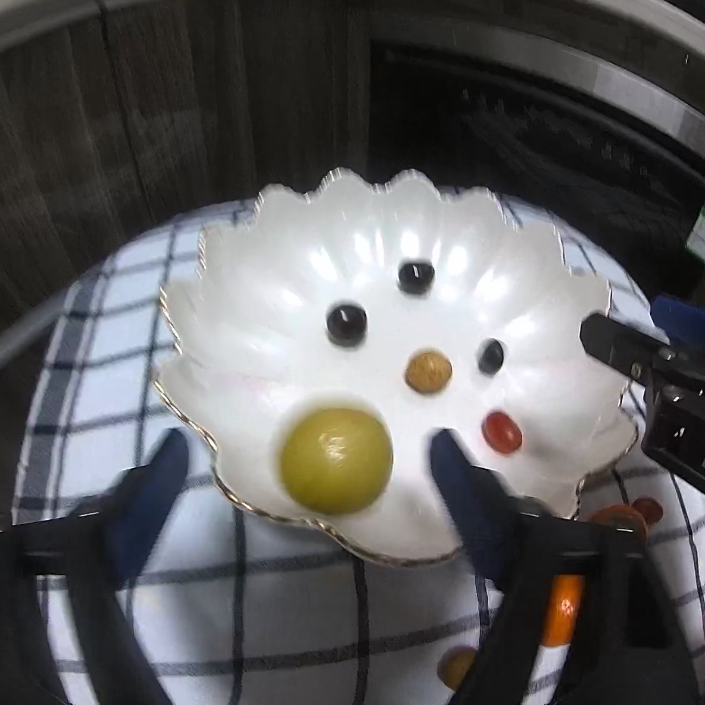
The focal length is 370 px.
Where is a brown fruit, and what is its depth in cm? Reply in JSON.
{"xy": [428, 372], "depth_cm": 20.4}
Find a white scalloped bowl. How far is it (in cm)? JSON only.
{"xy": [373, 241], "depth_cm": 29.2}
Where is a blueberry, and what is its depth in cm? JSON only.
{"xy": [490, 355], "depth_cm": 21.5}
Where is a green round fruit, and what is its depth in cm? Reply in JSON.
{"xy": [336, 461], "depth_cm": 14.7}
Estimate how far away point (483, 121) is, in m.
0.42
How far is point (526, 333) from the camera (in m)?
0.24
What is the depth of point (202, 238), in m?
0.23
